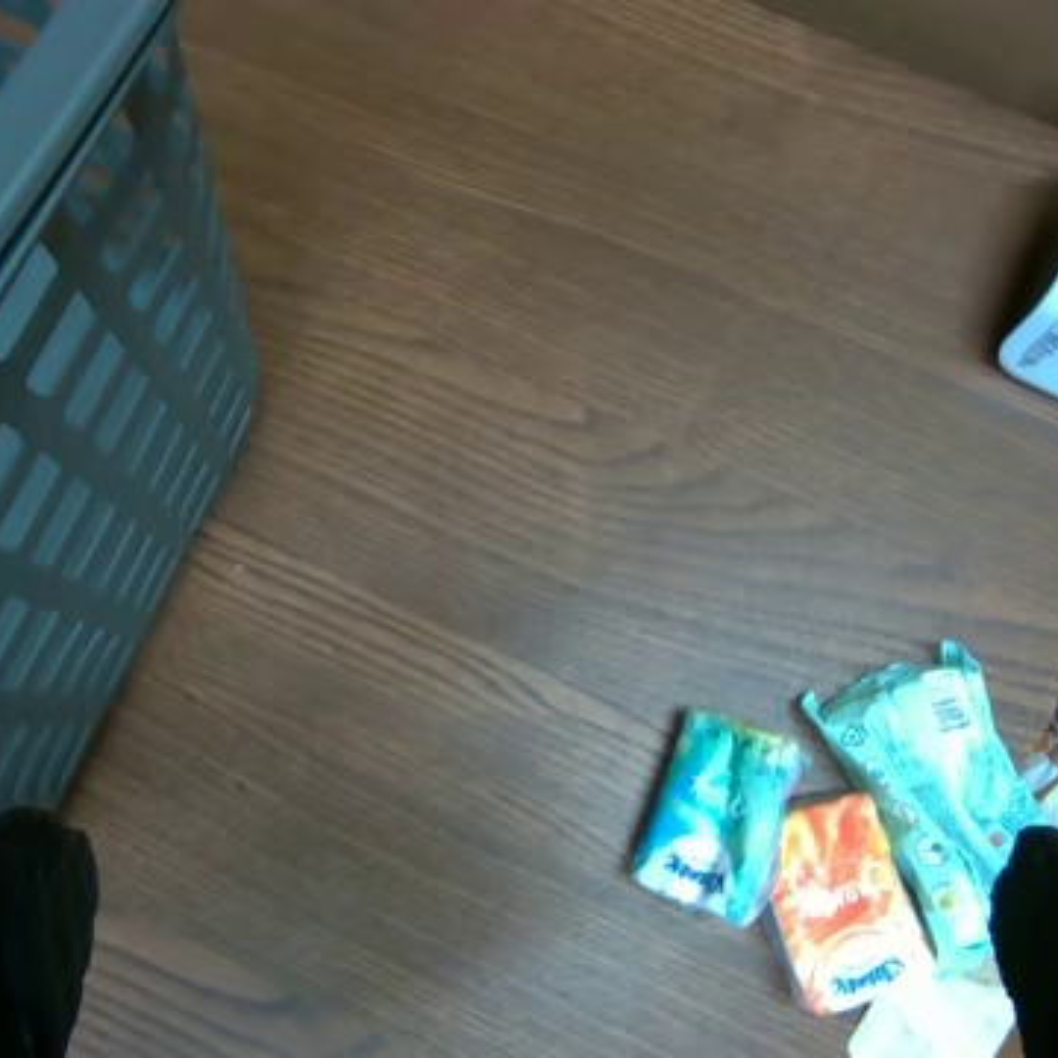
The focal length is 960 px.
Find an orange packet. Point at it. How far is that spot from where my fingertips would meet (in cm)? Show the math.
Where the fingertips would meet: pixel (526, 870), depth ≈ 9.5 cm
Orange packet: pixel (856, 950), depth ≈ 37.2 cm
Ahead = object depth - fingertip depth = 37.2 - 9.5 = 27.7 cm
Right of the fingertips ≈ 12.7 cm
Down from the fingertips ≈ 13.0 cm
Straight-line distance = √(ahead² + right² + down²) = √(27.7² + 12.7² + 13.0²) = 33.1 cm
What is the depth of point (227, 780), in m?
0.41
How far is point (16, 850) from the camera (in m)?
0.09
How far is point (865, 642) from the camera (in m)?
0.43
